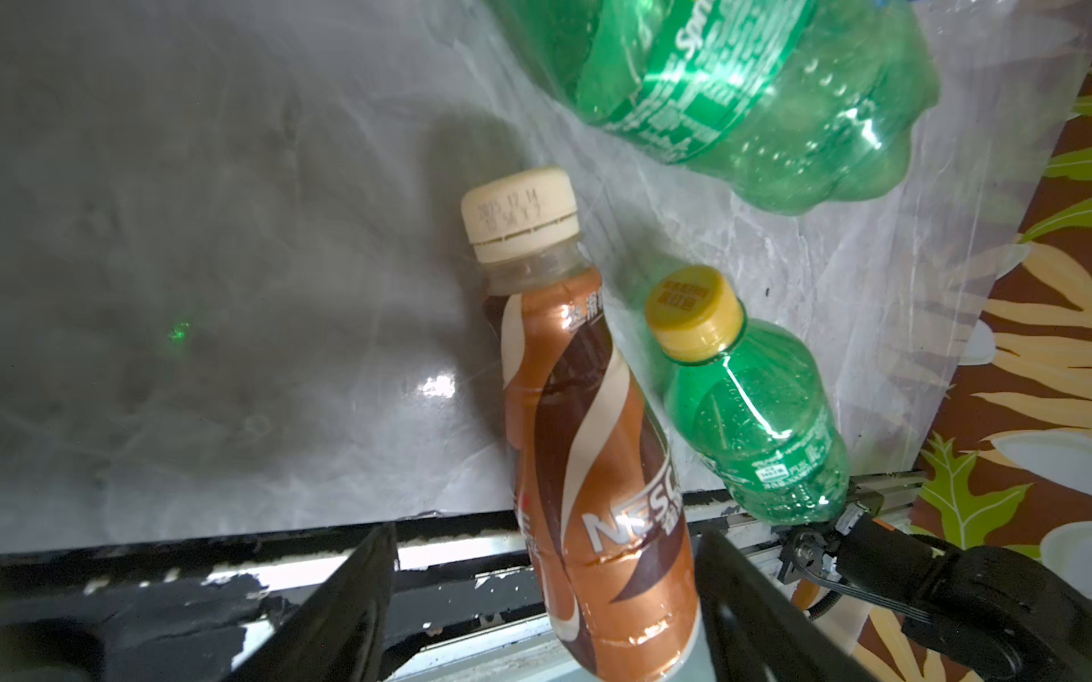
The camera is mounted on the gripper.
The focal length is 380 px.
[request] How much jaw opening does the green bottle at 750,413 require?
[reply] 59 mm.
[request] From this vantage point, how far off is the green bottle at 750,413?
[reply] 148 mm.
[request] What is the depth value of the brown bottle at 590,443?
[reply] 99 mm.
